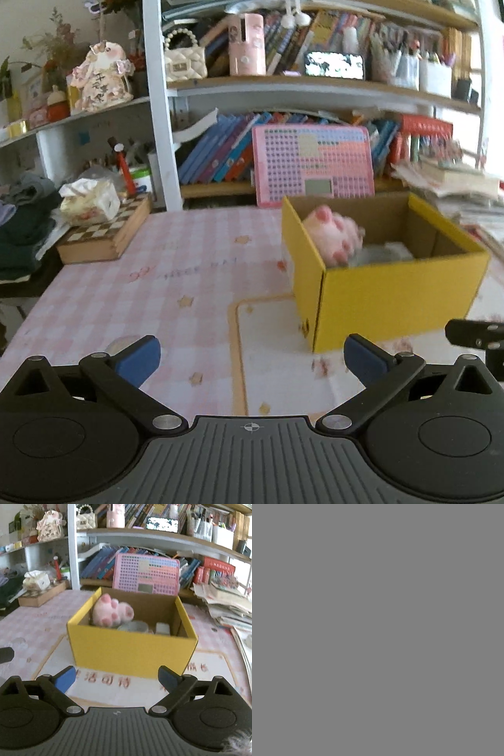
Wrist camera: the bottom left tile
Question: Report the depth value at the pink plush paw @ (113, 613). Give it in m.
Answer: 0.355 metres

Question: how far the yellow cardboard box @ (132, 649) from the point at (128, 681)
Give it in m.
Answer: 0.085 metres

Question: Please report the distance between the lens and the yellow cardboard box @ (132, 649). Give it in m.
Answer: 0.256 metres

